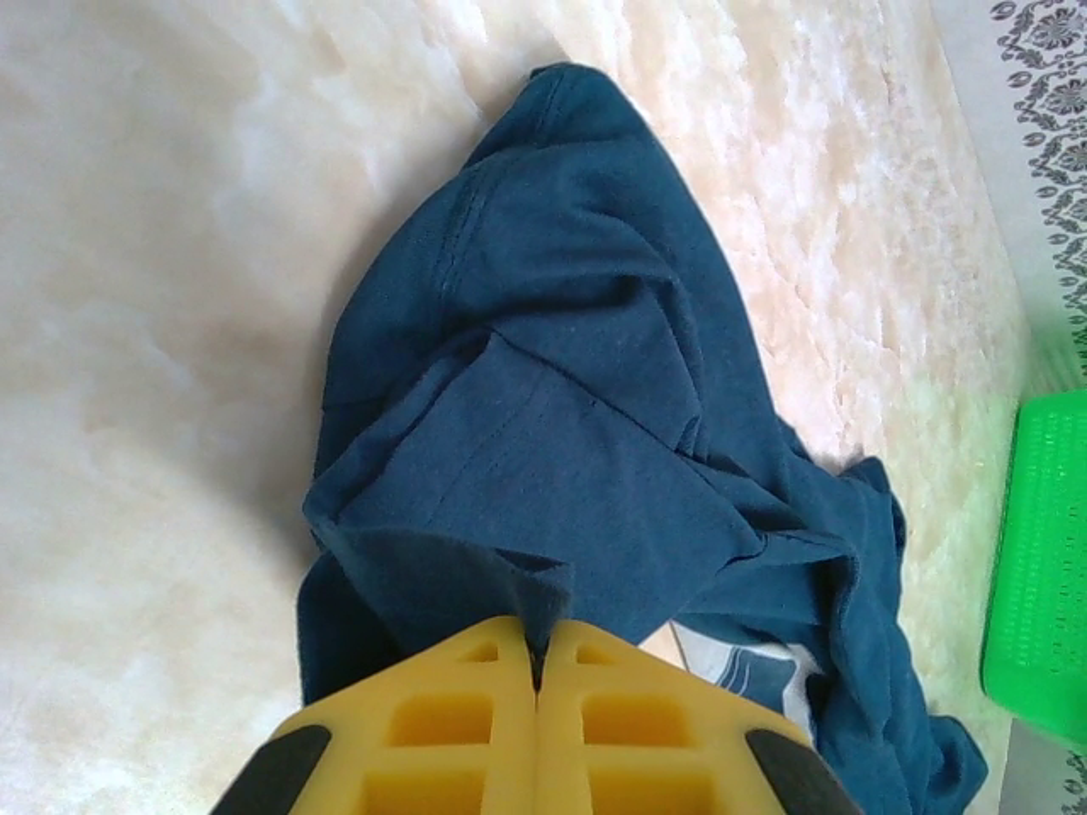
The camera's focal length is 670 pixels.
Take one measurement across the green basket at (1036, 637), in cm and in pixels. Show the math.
Actual span ≈ 30.4 cm
Edge pixels: (1034, 399), (1034, 724)
Span in pixels = 724 - 399 = 325 px
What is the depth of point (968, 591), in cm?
57.6
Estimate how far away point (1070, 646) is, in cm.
54.7
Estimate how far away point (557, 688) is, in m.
0.07
